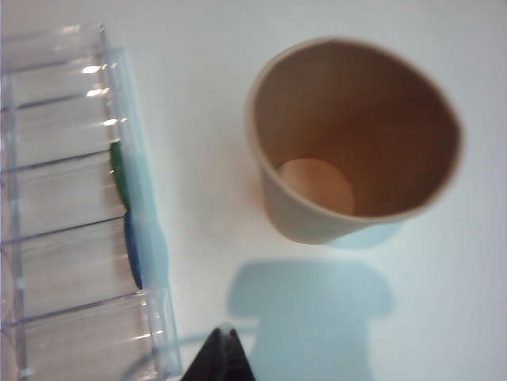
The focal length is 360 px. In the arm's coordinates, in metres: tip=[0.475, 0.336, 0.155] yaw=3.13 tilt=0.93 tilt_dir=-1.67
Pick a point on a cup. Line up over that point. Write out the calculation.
Cup: pixel (354, 134)
Spot straight below the gripper: (221, 330)
Error right in the picture ≈ 0.062 m
Error up in the picture ≈ 0.093 m
Picture right, in the arm's axes = (cos(yaw), sin(yaw)) = (cos(3.13), sin(3.13)) = (-1.000, 0.012)
Picture up, in the arm's axes = (-sin(yaw), cos(yaw)) = (-0.012, -1.000)
Move = error right × picture right + error up × picture up = 0.062 × (-1.000, 0.012) + 0.093 × (-0.012, -1.000) = (-0.063, -0.092) m
New position = tip + move = (0.475, 0.336) + (-0.063, -0.092) = (0.412, 0.244) m
Length of the move = √((-0.063)² + (-0.092)²) = 0.112 m
Lined up to begin with (within 0.02 m)? 0.112 ≥ 0.02, so no
